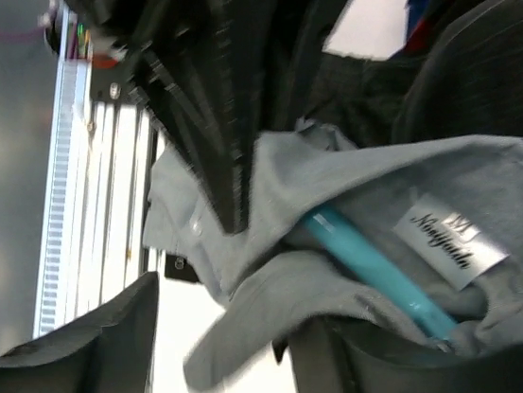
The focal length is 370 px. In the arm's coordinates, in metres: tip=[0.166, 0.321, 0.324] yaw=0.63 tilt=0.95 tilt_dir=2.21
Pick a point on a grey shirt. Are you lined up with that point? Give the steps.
Grey shirt: at (271, 286)
Going straight down, the gripper lands at: (227, 266)
Error right in the picture ≈ 0.018 m
Error up in the picture ≈ -0.001 m
Picture right, in the arm's axes = (cos(yaw), sin(yaw)) = (cos(0.63), sin(0.63)) = (0.808, 0.589)
Picture up, in the arm's axes = (-sin(yaw), cos(yaw)) = (-0.589, 0.808)
Move = error right × picture right + error up × picture up = 0.018 × (0.808, 0.589) + (-0.001) × (-0.589, 0.808) = (0.015, 0.010) m
Goal = tip + move = (0.166, 0.321) + (0.015, 0.010) = (0.181, 0.331) m
Length of the move = √(0.015² + 0.010²) = 0.018 m
Lined up (within 0.02 m)? 0.018 < 0.02, so yes
